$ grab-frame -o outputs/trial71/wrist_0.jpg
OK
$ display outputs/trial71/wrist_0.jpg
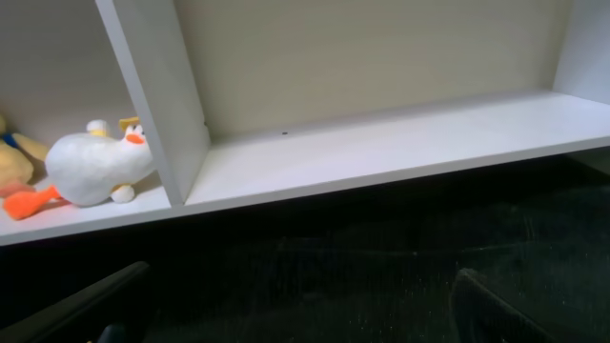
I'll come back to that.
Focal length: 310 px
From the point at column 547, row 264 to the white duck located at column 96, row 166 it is 42.9 centimeters.
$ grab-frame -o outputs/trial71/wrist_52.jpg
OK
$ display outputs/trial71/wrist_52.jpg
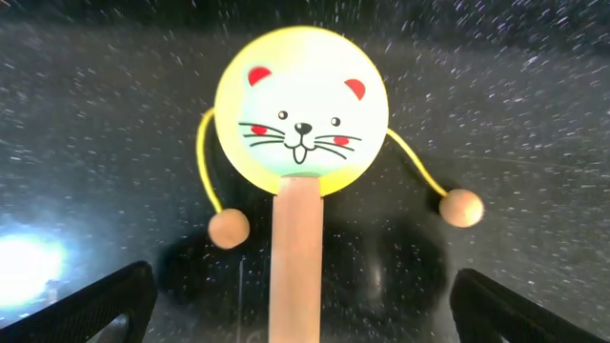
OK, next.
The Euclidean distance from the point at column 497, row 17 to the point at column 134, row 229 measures 14.4 centimeters.
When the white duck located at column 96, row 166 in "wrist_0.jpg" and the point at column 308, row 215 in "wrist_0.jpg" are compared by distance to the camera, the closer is the white duck located at column 96, row 166 in "wrist_0.jpg".
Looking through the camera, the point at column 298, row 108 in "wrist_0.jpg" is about 44.8 centimeters away.
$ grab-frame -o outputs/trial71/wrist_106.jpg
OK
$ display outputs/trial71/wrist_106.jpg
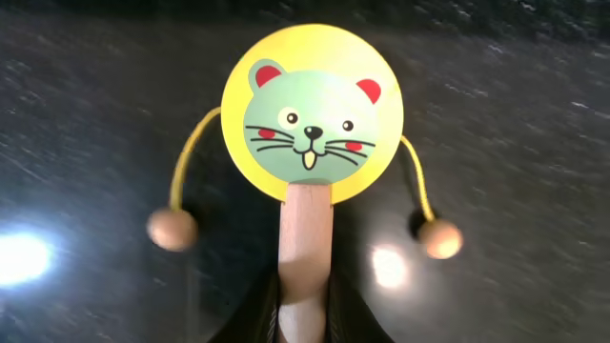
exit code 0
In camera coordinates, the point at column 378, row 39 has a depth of 9.6 centimeters.
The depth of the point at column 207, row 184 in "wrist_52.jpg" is 10.6 centimeters.
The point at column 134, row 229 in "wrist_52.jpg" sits 10.8 centimeters from the camera.
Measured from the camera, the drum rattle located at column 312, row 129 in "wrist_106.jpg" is 8.7 centimeters away.
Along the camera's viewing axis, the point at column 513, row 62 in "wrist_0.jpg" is 45.7 centimeters out.
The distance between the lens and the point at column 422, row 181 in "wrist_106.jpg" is 10.0 centimeters.
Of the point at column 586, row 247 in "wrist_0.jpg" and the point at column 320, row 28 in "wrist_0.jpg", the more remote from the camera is the point at column 320, row 28 in "wrist_0.jpg".
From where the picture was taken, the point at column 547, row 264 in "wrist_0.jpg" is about 27.9 centimeters away.
